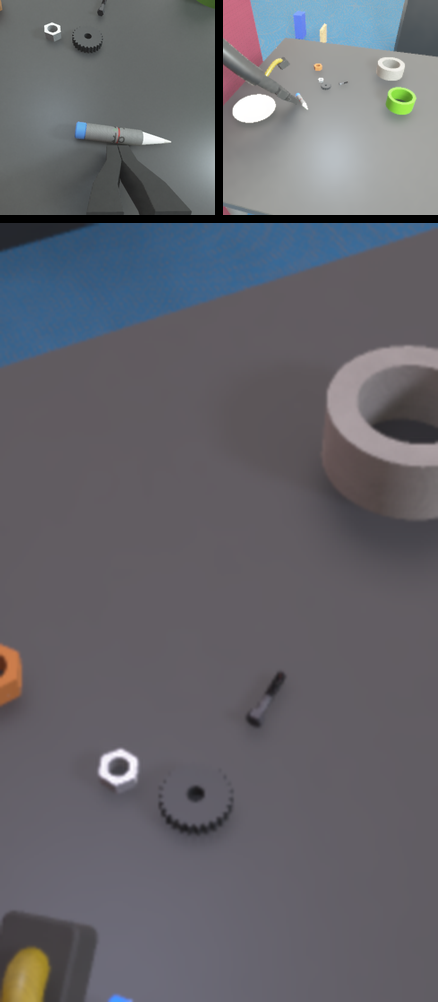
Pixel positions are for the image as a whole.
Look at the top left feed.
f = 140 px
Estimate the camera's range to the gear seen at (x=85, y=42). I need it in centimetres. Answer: about 17.9 cm
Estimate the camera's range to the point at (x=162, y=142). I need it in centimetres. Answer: about 14.7 cm
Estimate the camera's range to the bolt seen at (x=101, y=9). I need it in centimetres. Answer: about 21.0 cm
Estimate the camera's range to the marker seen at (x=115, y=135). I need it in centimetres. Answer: about 13.4 cm
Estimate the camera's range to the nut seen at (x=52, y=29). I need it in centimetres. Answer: about 18.4 cm
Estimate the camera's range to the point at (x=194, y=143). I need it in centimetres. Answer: about 16.5 cm
